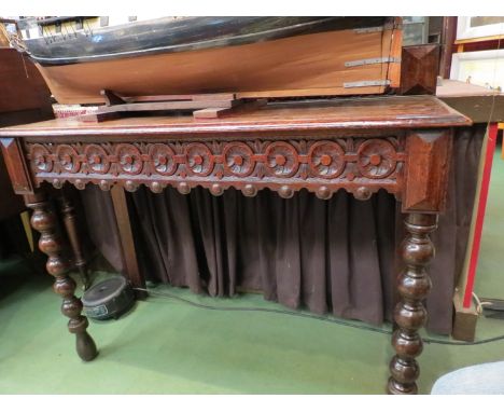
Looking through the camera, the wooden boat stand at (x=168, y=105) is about 4.6 feet away.
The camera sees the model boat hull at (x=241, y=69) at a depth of 4.4 feet.
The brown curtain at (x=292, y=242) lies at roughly 5.9 feet from the camera.
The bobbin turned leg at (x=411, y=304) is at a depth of 4.0 feet.
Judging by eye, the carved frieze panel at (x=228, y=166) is 3.9 feet from the camera.
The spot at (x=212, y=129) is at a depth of 3.8 feet.
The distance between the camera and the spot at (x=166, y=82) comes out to 4.7 feet.
